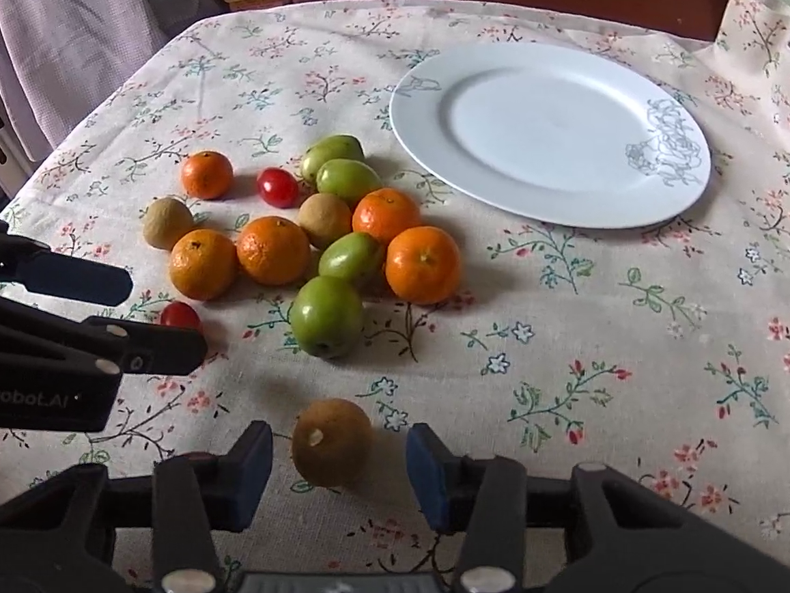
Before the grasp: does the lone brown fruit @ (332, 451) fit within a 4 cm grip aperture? yes
